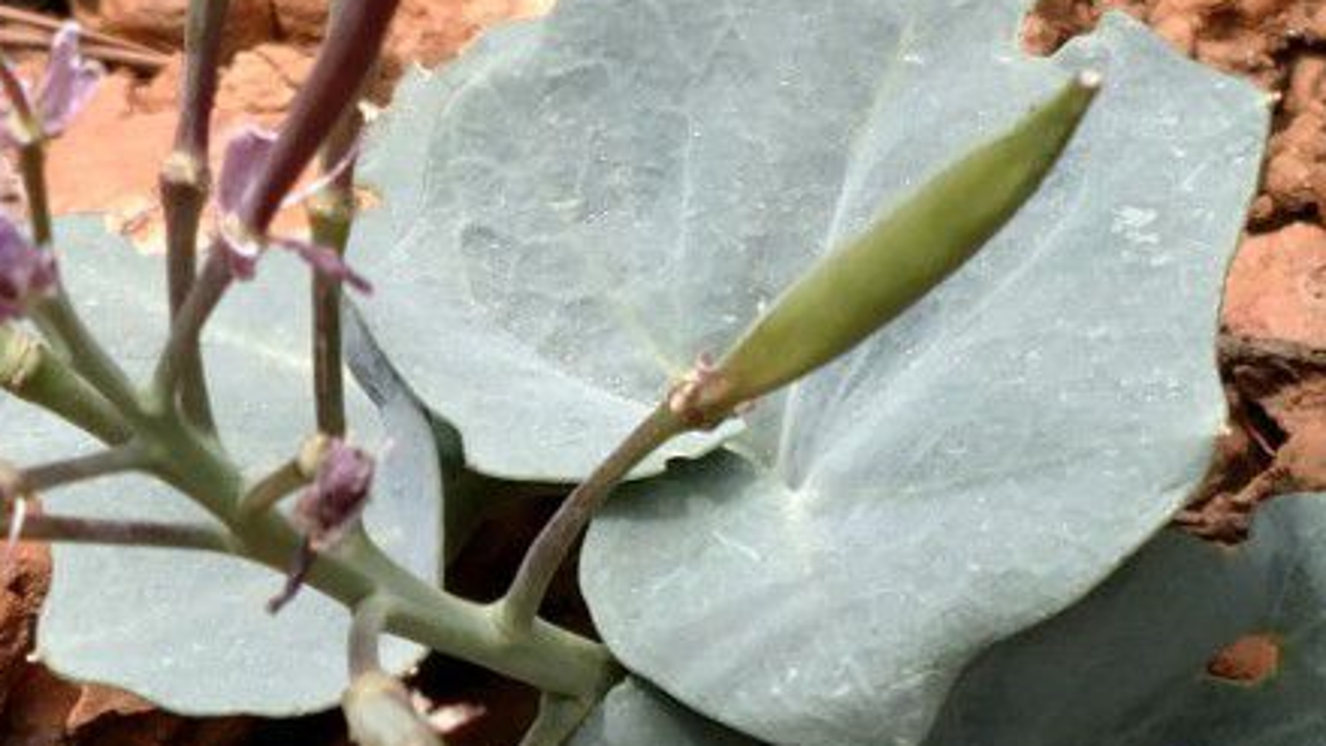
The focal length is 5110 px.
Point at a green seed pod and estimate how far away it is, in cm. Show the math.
Location: (892, 258)
Endpoints: (690, 421), (1097, 92)
Size in pixels = sqrt((1097 - 690)^2 + (421 - 92)^2) = 523 px
Actual size ≈ 3.2 cm
Depth = focal length * actual size / size in pixels = 5110 * 3.2 / 523 = 31.3 cm
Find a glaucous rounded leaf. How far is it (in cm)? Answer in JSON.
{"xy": [777, 164], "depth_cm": 37.4}
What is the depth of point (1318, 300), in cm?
40.1
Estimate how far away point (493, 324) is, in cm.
37.4
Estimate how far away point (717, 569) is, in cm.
36.0
